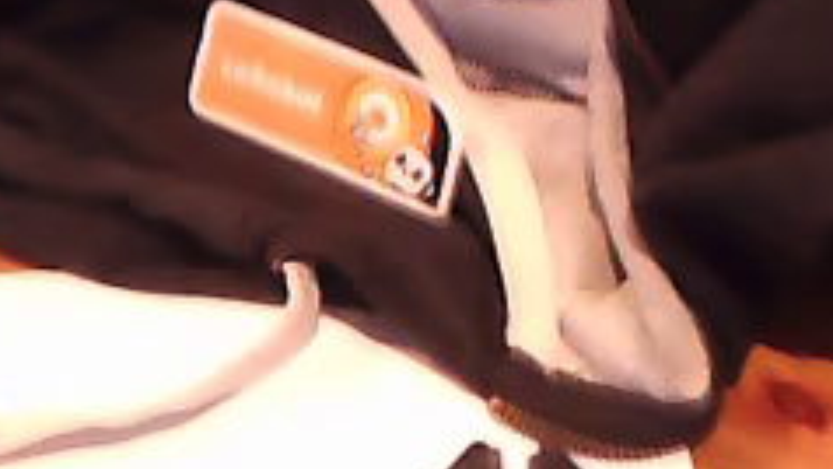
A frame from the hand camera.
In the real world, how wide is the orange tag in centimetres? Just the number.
4

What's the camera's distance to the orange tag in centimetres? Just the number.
47

